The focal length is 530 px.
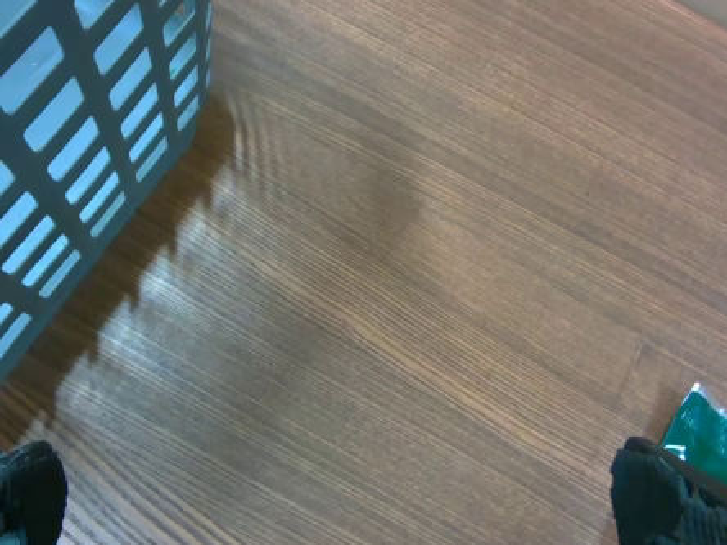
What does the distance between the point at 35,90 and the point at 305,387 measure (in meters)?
0.195

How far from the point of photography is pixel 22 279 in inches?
8.31

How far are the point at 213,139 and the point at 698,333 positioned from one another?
333mm

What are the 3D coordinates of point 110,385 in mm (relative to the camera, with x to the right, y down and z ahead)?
(-137, 61, 280)

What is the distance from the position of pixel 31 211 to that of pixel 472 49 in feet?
1.041

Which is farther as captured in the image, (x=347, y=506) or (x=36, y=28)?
(x=347, y=506)

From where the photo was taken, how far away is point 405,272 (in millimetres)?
327

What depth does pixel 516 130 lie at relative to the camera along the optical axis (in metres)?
0.375

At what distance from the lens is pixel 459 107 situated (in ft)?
1.226

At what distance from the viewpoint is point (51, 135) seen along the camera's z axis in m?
0.176

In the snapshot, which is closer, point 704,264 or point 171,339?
point 171,339

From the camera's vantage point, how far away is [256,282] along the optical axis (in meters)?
0.311

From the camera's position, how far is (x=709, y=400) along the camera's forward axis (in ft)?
1.088

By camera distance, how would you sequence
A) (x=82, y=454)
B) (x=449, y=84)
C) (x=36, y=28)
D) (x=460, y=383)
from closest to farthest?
(x=36, y=28)
(x=82, y=454)
(x=460, y=383)
(x=449, y=84)

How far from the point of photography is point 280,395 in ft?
0.960

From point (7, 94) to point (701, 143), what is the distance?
43.0 centimetres

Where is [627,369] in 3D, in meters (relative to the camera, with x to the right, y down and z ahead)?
(0.162, 0.059, 0.330)

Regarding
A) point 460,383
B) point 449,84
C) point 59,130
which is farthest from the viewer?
point 449,84

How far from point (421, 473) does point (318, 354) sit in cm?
8.7

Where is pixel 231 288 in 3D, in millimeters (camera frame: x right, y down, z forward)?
(-77, 10, 307)

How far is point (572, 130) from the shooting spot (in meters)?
0.382

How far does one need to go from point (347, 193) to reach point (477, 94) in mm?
125

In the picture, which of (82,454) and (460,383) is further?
(460,383)
